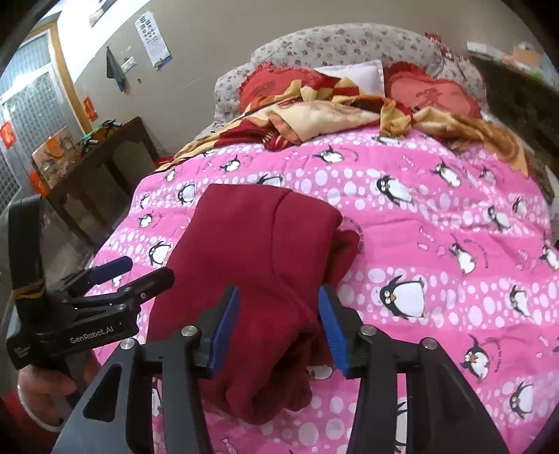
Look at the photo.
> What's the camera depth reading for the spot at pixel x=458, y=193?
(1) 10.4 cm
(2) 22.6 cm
(2) 22.6 cm
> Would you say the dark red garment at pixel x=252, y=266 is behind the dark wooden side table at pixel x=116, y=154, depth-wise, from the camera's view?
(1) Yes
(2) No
(2) No
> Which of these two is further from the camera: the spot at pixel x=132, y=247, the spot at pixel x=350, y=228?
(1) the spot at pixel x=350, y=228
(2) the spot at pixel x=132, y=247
(2) the spot at pixel x=132, y=247
